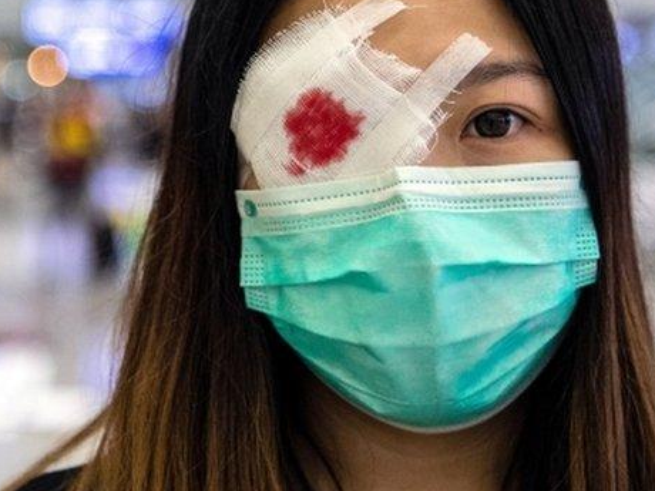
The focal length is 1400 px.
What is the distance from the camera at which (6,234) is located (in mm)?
16933

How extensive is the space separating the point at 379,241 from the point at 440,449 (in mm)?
242

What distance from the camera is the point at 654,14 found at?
2218cm

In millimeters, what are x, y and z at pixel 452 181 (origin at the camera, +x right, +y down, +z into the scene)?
(121, -62, 1350)

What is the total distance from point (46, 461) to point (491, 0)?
698mm

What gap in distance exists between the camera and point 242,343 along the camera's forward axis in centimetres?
142

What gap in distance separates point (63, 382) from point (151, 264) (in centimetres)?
592

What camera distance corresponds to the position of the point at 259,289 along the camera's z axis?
4.65 feet

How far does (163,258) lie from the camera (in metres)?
1.44

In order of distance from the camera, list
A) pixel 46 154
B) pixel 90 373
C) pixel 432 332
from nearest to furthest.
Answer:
pixel 432 332 → pixel 90 373 → pixel 46 154

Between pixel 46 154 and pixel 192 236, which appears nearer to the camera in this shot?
pixel 192 236

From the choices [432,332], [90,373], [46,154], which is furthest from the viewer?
[46,154]

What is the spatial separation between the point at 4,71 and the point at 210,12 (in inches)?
1265

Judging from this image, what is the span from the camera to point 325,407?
1.48 metres

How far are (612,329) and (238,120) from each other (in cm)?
43

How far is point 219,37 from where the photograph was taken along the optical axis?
1414 mm

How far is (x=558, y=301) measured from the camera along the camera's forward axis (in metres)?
1.39

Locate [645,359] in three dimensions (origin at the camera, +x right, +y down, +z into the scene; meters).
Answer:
(0.32, 0.11, 1.38)

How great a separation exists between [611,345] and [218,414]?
1.29 feet

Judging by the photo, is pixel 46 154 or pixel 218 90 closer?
pixel 218 90

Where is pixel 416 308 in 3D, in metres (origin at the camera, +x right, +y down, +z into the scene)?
(0.09, 0.06, 1.35)

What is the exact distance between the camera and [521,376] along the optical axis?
1384mm
